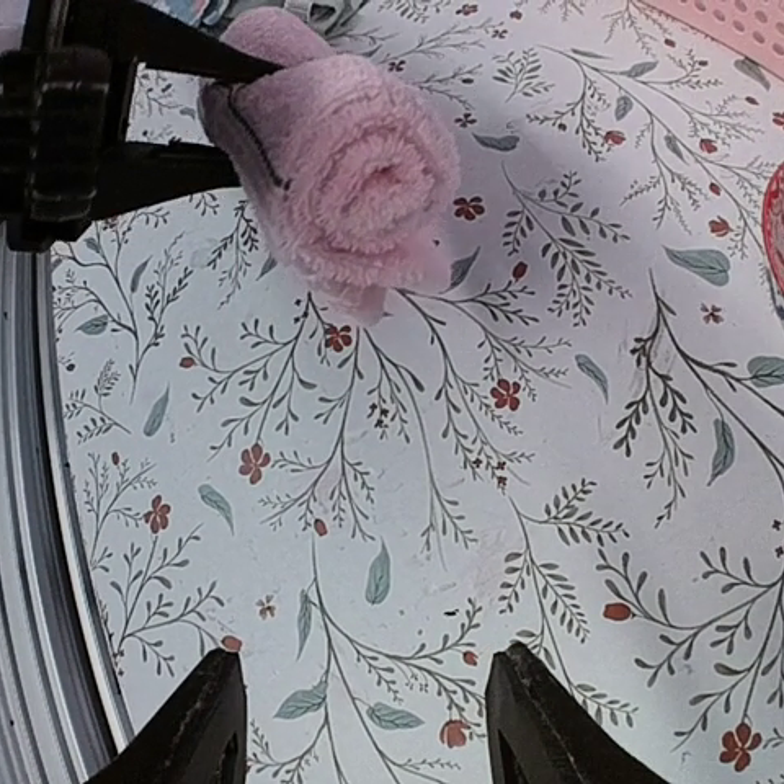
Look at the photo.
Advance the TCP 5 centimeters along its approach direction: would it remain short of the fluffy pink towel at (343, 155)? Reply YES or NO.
YES.

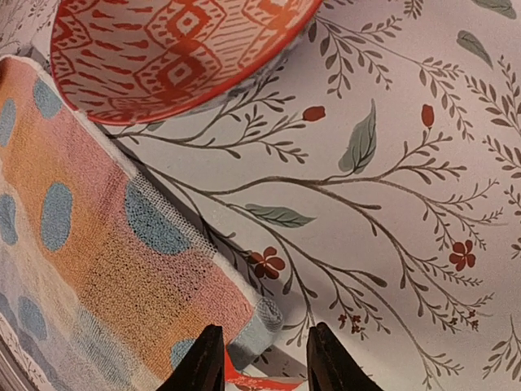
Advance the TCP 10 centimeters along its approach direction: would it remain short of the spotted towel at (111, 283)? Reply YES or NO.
NO.

